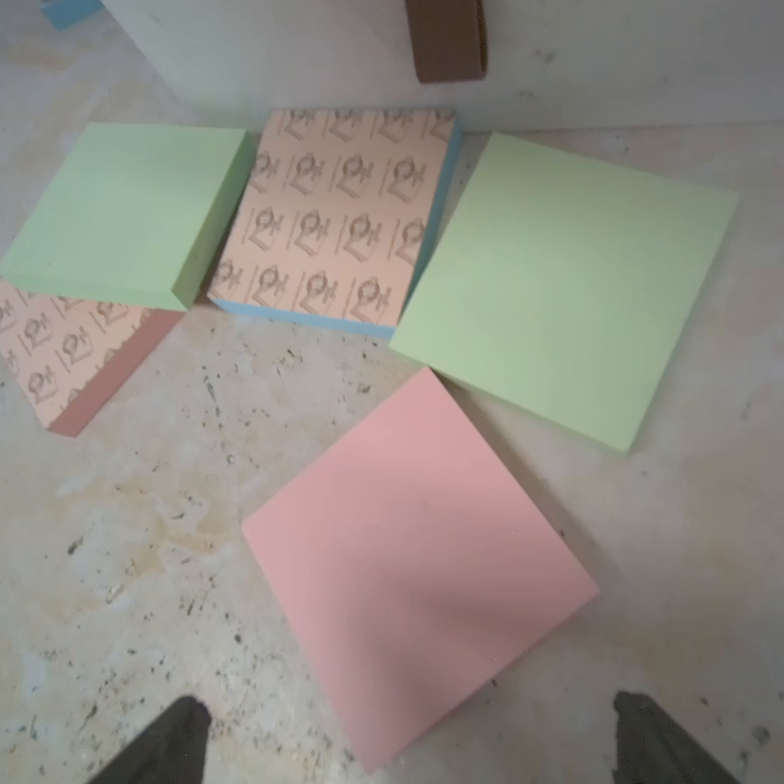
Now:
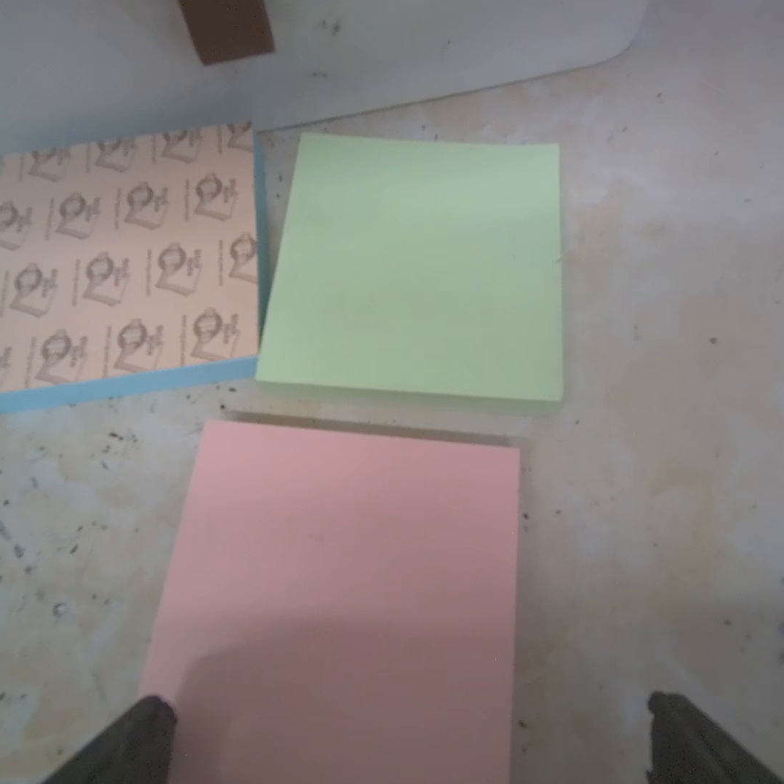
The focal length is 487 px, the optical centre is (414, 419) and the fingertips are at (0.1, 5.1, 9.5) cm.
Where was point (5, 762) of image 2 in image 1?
[184, 537]
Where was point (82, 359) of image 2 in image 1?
[281, 292]
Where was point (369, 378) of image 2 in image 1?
[471, 374]
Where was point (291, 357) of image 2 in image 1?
[418, 337]
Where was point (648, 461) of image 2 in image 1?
[697, 534]
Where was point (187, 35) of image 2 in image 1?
[411, 55]
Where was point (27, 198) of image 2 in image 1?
[279, 151]
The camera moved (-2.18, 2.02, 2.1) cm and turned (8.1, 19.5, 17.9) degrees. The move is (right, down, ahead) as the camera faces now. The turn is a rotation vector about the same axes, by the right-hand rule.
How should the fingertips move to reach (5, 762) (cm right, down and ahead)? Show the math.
Match in image 1: (184, 537)
Lens distortion: small, but non-square pixels can throw off triangulation
Depth by eye ≈ 10.5 cm
Right of the camera ≈ -8.9 cm
Down from the camera ≈ 6.9 cm
Offset = (right, down, depth) - fingertips = (-8.9, 6.9, 10.5) - (0.1, 5.1, 9.5) = (-9.0, 1.8, 1.0) cm
Between the fingers? no
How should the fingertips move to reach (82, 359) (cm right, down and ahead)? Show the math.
Match in image 1: (281, 292)
Lens distortion: small, but non-square pixels can throw off triangulation
Depth by eye ≈ 12.5 cm
Right of the camera ≈ -8.6 cm
Down from the camera ≈ -1.4 cm
Offset = (right, down, depth) - fingertips = (-8.6, -1.4, 12.5) - (0.1, 5.1, 9.5) = (-8.7, -6.5, 3.0) cm
Between the fingers? no
